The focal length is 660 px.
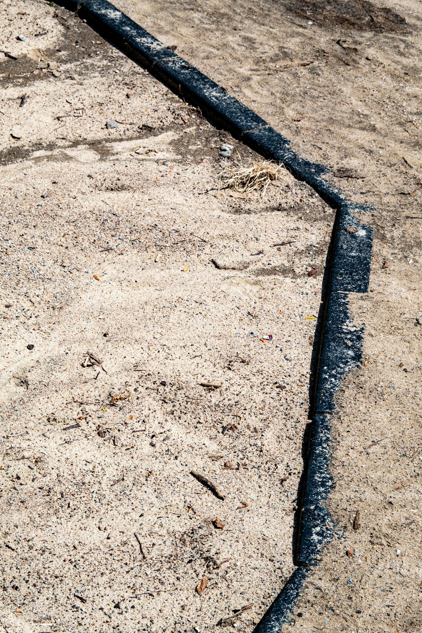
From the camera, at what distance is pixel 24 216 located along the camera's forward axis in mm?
3888

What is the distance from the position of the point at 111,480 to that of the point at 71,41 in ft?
13.8

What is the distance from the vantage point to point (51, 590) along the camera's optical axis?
234 centimetres

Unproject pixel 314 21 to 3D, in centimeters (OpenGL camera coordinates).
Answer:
(92, 263, -595)

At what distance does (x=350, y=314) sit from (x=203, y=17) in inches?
147

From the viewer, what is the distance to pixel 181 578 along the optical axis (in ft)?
7.83

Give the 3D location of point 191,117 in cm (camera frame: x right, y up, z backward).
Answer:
(-14, 144, -483)

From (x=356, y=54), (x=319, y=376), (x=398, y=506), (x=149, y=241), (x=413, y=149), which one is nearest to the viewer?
(x=398, y=506)

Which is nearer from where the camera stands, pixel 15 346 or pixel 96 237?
pixel 15 346

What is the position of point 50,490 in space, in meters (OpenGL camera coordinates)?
(-0.64, -0.70, -2.64)

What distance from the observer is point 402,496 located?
258cm

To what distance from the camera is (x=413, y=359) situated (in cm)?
310

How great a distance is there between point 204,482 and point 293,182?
2283mm

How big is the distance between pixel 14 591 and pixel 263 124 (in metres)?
3.42

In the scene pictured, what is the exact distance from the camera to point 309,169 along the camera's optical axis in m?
4.29

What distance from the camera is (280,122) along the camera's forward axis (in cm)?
469

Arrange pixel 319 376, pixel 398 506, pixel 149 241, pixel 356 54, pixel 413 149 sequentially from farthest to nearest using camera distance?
pixel 356 54 > pixel 413 149 > pixel 149 241 > pixel 319 376 > pixel 398 506

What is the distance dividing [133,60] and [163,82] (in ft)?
1.46

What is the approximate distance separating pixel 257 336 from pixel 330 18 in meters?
3.98

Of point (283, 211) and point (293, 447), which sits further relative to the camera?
point (283, 211)

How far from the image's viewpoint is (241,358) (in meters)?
3.17

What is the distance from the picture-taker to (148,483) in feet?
8.76

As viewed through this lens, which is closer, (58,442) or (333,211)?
(58,442)
